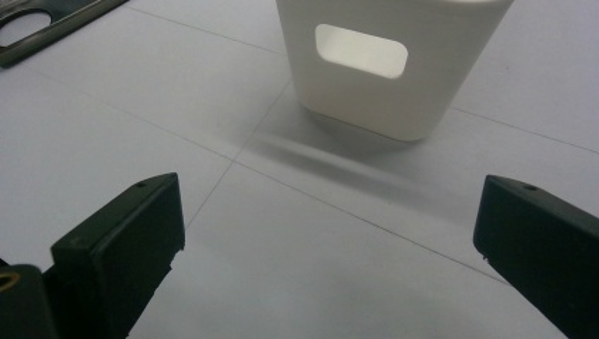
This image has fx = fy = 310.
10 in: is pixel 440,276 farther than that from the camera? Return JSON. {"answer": false}
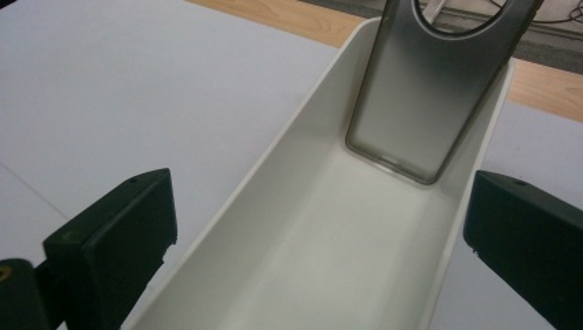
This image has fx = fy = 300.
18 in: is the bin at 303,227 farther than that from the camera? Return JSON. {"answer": false}
